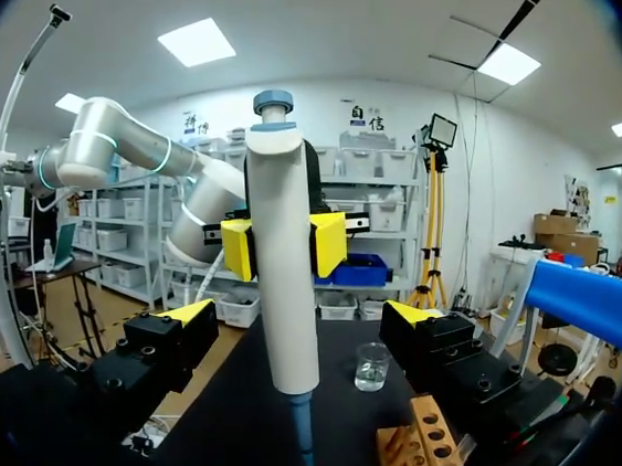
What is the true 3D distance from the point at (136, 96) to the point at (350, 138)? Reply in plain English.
The distance of the point at (136, 96) from the point at (350, 138) is about 291 cm.
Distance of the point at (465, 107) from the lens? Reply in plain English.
The point at (465, 107) sits 208 cm from the camera.
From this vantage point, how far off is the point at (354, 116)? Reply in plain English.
Seen from the camera, the point at (354, 116) lies at a depth of 222 cm.
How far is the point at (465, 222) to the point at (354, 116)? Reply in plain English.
A string stretched from the point at (465, 222) to the point at (354, 116) would measure 168 cm.
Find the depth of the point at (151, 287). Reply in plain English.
From the look of it, the point at (151, 287) is 202 cm from the camera.
